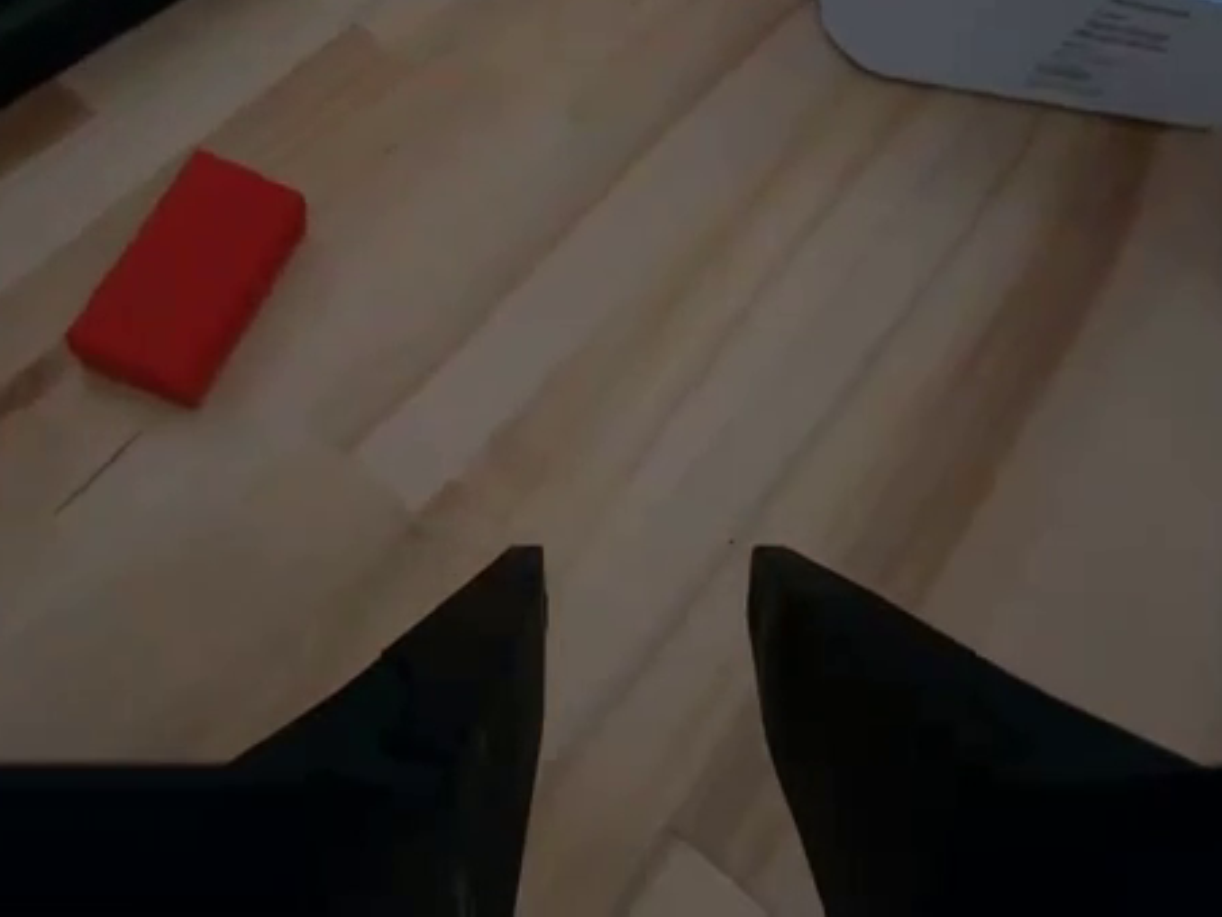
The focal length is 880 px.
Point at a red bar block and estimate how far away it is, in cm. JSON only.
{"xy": [187, 274], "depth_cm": 21.1}
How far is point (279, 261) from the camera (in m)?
0.228
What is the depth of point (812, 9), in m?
0.316
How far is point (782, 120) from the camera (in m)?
0.293
